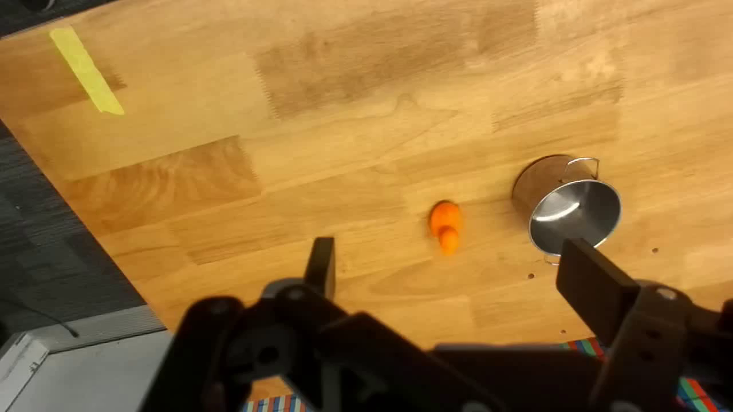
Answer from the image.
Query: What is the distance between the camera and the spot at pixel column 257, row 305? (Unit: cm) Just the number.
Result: 11.8
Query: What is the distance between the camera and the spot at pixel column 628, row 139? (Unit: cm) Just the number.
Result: 46.3
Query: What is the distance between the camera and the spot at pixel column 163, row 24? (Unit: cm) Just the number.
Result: 39.2
